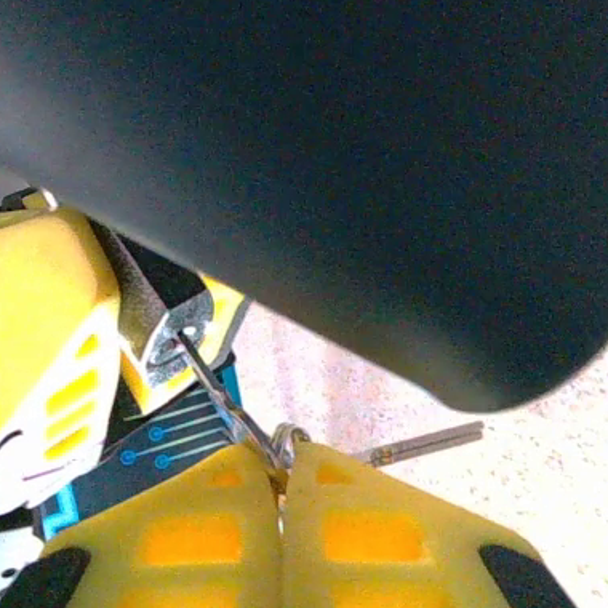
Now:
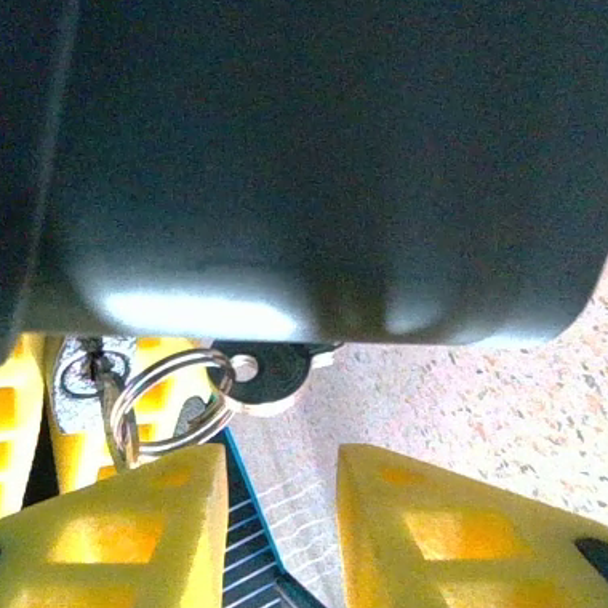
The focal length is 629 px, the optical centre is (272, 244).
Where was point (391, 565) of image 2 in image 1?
on the gripper
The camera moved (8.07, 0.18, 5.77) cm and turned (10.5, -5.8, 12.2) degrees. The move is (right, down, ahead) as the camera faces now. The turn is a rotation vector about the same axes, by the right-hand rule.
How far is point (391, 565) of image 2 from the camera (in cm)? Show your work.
In image 1: it moves with the camera, so can't triangulate
Depth ≈ 5.9 cm
